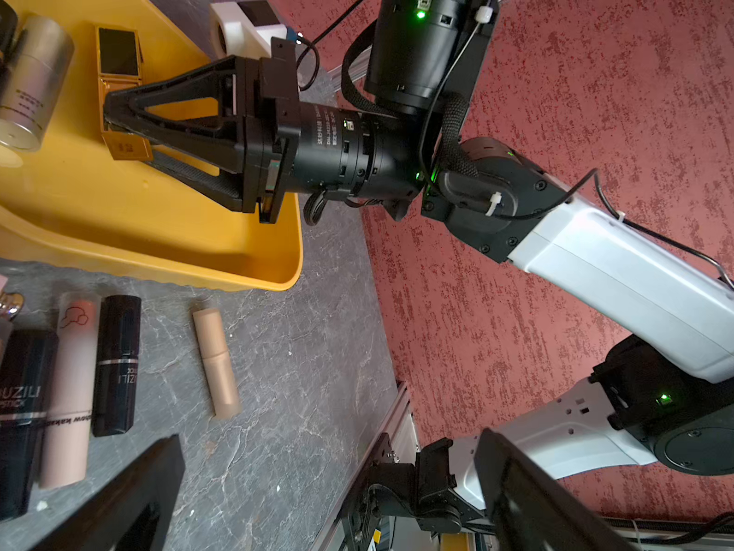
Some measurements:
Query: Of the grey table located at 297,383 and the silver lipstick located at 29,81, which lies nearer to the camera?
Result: It looks like the silver lipstick is nearer.
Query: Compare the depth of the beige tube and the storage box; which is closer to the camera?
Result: Closer: the storage box
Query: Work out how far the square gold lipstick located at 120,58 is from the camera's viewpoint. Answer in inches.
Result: It's roughly 7.5 inches from the lens.
